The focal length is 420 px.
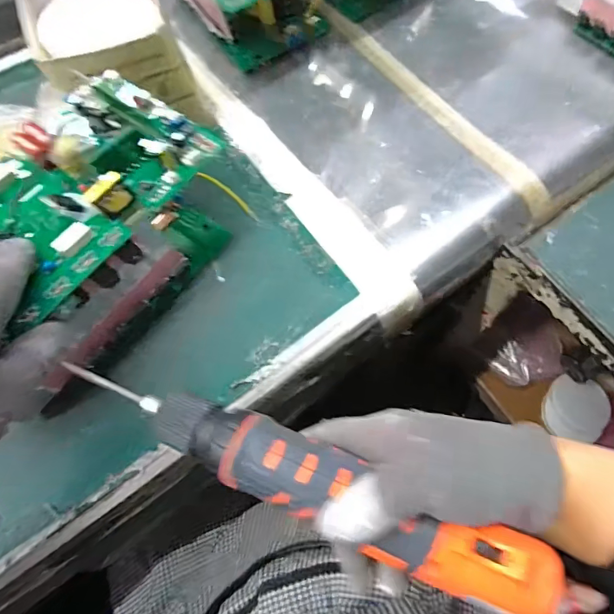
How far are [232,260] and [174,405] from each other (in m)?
0.17

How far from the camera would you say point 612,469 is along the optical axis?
8.06 inches

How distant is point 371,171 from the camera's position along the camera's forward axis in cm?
41.4

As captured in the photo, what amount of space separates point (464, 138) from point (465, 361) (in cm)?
38.9

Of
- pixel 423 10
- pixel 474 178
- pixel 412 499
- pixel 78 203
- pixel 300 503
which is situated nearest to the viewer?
pixel 412 499

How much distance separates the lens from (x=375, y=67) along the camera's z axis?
0.46 m

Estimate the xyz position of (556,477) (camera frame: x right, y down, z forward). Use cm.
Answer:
(12.6, 8.5, 19.9)

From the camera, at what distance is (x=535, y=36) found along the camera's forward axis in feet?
1.43

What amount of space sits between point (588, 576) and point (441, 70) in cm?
47.4

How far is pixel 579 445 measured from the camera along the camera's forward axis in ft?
0.68

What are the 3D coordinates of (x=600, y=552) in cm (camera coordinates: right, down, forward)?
(16.2, 13.4, 21.6)

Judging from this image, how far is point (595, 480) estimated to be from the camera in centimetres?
20.2

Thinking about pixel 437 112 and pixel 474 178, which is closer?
pixel 474 178

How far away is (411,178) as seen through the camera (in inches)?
15.75

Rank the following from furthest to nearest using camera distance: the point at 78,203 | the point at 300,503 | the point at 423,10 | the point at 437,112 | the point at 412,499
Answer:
the point at 423,10 → the point at 437,112 → the point at 78,203 → the point at 300,503 → the point at 412,499

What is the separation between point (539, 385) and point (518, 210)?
45.5cm

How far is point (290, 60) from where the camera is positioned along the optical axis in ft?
1.62

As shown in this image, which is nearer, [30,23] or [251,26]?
[30,23]

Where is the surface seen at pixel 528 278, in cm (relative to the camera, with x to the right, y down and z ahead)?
(20.7, -2.7, 36.6)

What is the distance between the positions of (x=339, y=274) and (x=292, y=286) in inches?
1.69

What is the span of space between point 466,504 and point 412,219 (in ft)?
0.85

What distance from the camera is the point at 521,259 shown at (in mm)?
356

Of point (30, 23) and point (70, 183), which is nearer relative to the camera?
point (70, 183)
